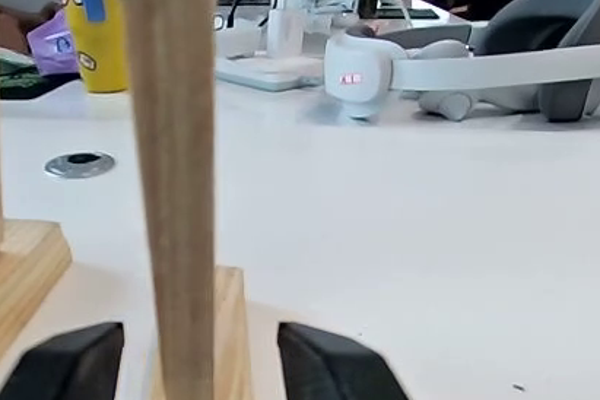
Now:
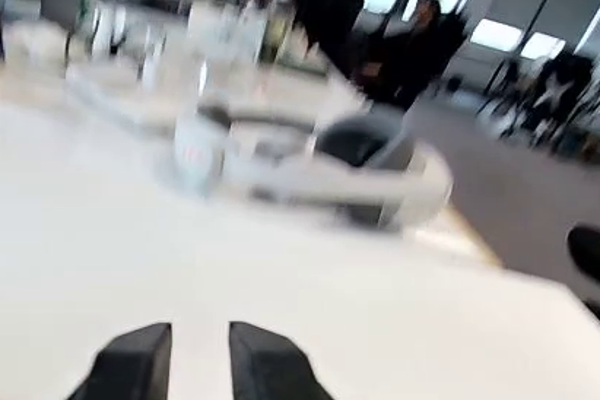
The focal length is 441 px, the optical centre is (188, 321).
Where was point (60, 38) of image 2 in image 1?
hidden
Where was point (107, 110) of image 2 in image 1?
[239, 76]
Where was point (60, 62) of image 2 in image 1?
hidden
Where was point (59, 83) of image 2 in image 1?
hidden
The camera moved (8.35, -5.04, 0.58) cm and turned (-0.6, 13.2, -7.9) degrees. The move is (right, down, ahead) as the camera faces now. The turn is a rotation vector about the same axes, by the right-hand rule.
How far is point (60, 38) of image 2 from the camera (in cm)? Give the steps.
Match in image 1: hidden, so can't triangulate
Estimated depth ≈ 75.8 cm
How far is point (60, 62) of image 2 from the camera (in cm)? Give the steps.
Match in image 1: hidden, so can't triangulate
Estimated depth ≈ 75.0 cm
